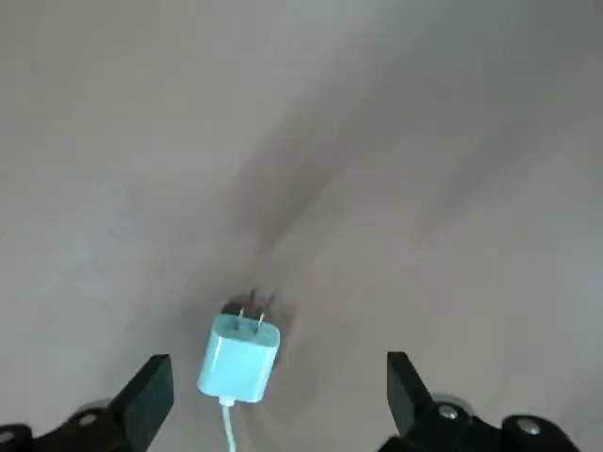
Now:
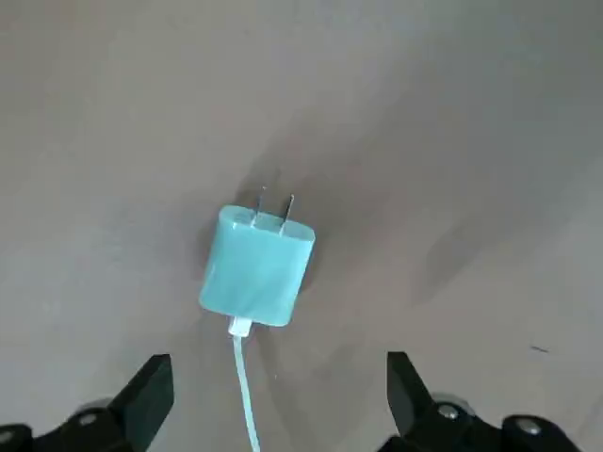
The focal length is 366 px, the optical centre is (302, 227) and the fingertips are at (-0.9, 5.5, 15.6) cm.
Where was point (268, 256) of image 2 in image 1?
[244, 359]
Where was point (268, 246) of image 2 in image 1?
[245, 352]
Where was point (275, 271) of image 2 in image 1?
[249, 370]
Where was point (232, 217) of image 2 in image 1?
[221, 329]
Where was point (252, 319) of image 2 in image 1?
[234, 398]
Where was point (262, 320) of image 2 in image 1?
[242, 399]
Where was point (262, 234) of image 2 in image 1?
[241, 344]
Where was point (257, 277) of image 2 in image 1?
[238, 373]
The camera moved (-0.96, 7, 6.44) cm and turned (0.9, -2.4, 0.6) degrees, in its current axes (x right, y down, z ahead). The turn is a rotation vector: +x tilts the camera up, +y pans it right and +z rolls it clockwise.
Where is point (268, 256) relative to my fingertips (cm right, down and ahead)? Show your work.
Same point in image 1: (244, 359)
Lens distortion: small
With the camera's turn undone = (244, 359) rotated by (-0.9, 2.4, -0.6) degrees = (261, 365)
Disparity in y = 365 - 256 = 109 px
Pixels from centre = 365 - 227 = 138 px
Depth = (focal length * move down - pixels from centre * move ahead) / disparity = (366 * 7 - 138 * 6.44) / 109 = (2562 - 888.72) / 109 = 1673.28 / 109 = 15.4 cm
Right of the camera = (x - centre x) * depth / focal length = (268 - 302) * 15.4 / 366 = -1.4 cm
Down from the camera = (y - centre y) * depth / focal length = (256 - 227) * 15.4 / 366 = 1.2 cm
Offset = (right, down, depth) - fingertips = (-1.4, 1.2, 15.4) - (-0.9, 5.5, 15.6) = (-0.5, -4.3, -0.2) cm
If I closed now, would that point be between the fingertips? no
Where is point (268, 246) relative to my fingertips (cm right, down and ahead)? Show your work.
Same point in image 1: (245, 352)
Lens distortion: small
With the camera's turn undone = (245, 352) rotated by (-0.9, 2.4, -0.6) degrees = (262, 358)
Disparity in y = 358 - 246 = 112 px
Pixels from centre = 358 - 227 = 131 px
Depth = (focal length * move down - pixels from centre * move ahead) / disparity = (366 * 7 - 131 * 6.44) / 112 = (2562 - 843.64) / 112 = 1718.36 / 112 = 15.3 cm
Right of the camera = (x - centre x) * depth / focal length = (268 - 302) * 15.3 / 366 = -1.4 cm
Down from the camera = (y - centre y) * depth / focal length = (246 - 227) * 15.3 / 366 = 0.8 cm
Offset = (right, down, depth) - fingertips = (-1.4, 0.8, 15.3) - (-0.9, 5.5, 15.6) = (-0.5, -4.7, -0.3) cm
If I closed now, would that point be between the fingertips? no
